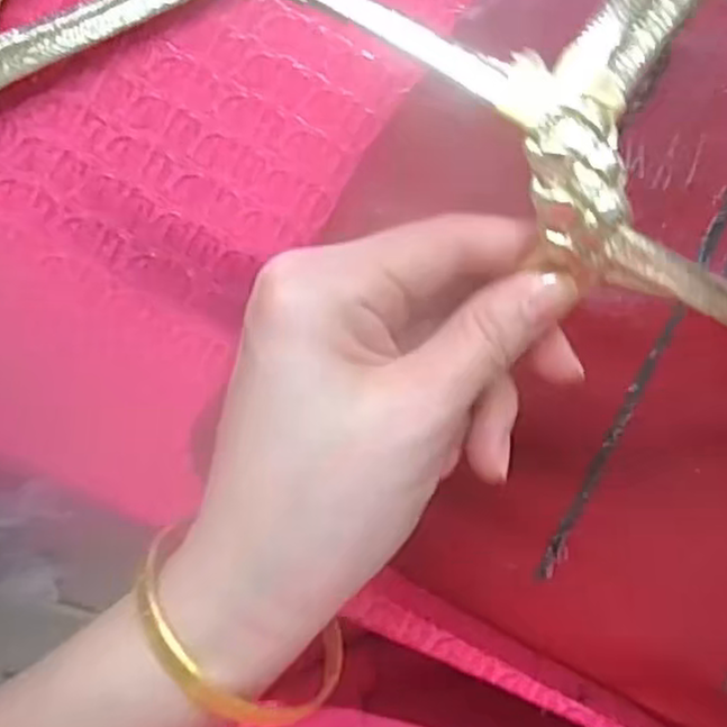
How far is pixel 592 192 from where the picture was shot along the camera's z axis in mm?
179

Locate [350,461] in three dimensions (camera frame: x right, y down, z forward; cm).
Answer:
(-0.1, 1.9, 17.3)

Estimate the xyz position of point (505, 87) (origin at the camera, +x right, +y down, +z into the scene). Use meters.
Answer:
(0.033, -0.064, 0.178)

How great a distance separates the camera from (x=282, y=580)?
6.96 inches

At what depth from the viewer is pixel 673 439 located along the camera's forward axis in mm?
272

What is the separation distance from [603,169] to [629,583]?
158mm

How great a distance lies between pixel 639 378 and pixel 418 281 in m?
0.122

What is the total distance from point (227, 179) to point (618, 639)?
0.209m

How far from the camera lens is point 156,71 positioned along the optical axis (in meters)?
0.296

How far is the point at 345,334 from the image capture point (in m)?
0.179

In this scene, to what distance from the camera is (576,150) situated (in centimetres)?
17.7

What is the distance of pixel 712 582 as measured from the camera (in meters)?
0.274

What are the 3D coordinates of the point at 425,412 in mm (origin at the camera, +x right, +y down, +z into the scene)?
(15, 10, 178)

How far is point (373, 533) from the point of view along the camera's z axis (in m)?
0.177

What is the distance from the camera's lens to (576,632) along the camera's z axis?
0.917 feet
